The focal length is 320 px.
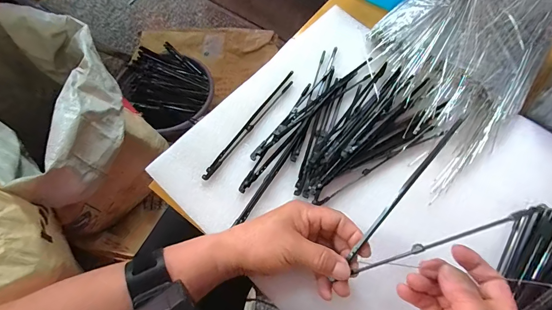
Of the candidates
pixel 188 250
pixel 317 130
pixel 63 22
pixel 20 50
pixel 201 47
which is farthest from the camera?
pixel 201 47

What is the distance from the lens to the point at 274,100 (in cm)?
41.8

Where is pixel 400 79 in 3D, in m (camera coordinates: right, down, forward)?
(0.159, -0.097, 0.410)

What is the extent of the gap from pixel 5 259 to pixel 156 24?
3.241 feet

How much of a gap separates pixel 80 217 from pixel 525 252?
0.706m

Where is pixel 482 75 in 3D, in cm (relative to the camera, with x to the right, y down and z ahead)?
(25.3, -9.9, 39.9)

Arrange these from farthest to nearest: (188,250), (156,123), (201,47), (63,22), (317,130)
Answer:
(201,47) → (156,123) → (63,22) → (317,130) → (188,250)

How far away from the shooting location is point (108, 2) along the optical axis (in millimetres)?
1185

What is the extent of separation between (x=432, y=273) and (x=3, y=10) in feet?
2.581

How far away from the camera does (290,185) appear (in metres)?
0.382

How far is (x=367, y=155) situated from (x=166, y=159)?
9.47 inches

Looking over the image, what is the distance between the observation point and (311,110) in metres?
0.406

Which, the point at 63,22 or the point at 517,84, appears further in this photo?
the point at 63,22

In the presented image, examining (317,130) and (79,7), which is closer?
(317,130)

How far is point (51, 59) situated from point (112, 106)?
21.2cm

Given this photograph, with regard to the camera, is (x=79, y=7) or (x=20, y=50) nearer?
(x=20, y=50)

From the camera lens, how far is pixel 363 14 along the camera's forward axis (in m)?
0.504

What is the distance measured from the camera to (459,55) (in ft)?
1.338

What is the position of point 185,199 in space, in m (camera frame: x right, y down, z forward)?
(-0.105, 0.052, 0.367)

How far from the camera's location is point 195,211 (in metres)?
0.364

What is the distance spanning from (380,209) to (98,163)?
0.427 meters

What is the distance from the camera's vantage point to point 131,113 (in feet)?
2.328

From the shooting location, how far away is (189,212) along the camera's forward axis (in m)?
0.364
